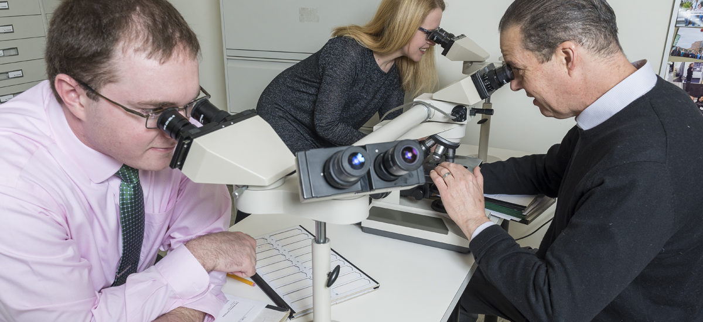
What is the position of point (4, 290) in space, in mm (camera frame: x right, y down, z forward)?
(-553, 206, 762)

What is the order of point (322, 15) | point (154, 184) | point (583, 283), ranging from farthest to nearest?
point (322, 15), point (154, 184), point (583, 283)

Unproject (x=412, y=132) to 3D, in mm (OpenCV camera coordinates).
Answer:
(175, -84, 1377)

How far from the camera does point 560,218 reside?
1.16 meters

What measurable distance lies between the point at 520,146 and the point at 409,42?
3.15 ft

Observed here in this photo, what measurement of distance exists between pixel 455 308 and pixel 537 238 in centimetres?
141

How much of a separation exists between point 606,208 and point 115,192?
3.35 feet

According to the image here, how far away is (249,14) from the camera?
301cm

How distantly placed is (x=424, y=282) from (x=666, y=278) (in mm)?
530

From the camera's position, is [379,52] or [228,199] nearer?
[228,199]

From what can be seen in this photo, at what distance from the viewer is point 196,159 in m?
0.72

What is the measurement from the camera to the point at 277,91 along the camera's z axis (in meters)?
2.22

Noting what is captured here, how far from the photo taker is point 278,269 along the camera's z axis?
117 cm

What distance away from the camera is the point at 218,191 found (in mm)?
1248

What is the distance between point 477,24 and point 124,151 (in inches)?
78.9

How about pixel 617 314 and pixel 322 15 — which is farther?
pixel 322 15

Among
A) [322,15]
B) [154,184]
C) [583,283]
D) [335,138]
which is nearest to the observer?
[583,283]

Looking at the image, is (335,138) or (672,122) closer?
(672,122)

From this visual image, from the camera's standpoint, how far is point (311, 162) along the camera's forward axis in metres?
0.69

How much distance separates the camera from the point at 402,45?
6.68 feet

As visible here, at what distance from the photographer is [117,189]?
3.37 ft

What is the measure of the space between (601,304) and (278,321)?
658 mm

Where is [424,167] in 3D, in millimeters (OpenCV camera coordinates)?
(236, 20, 1540)
